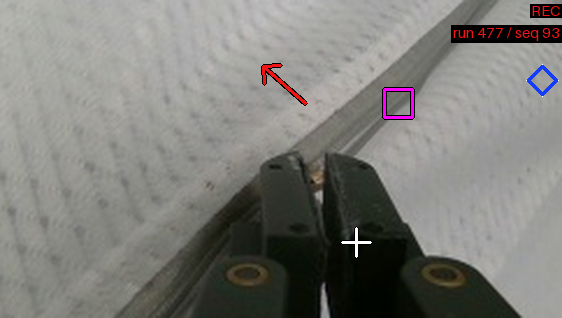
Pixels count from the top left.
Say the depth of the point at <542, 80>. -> Roughly 20.4 cm from the viewpoint.
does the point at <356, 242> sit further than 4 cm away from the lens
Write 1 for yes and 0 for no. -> 1
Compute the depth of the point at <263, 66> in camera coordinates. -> Depth: 14.4 cm.
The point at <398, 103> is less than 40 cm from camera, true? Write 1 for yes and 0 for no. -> 1
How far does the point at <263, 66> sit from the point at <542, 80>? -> Roughly 12.4 cm.
